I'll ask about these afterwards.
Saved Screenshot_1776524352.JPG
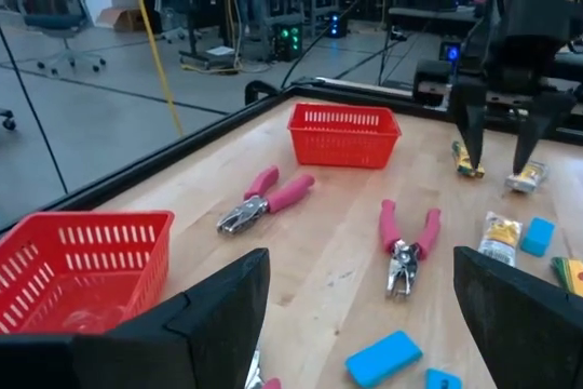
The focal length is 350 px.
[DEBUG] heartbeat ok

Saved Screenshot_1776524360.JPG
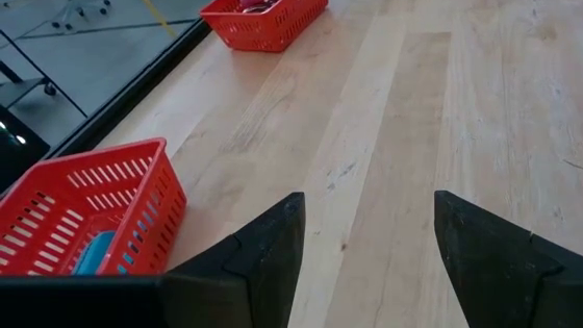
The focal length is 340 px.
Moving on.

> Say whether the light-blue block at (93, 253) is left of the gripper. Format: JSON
{"estimate": true}
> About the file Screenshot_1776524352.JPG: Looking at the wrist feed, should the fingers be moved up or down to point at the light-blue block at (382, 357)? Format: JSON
{"estimate": "down"}
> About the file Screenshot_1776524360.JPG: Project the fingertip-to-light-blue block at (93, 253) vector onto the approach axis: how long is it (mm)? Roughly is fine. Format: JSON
{"estimate_mm": 84}
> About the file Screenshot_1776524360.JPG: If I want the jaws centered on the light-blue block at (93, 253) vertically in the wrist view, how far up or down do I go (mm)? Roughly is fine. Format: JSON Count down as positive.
{"down_mm": 86}
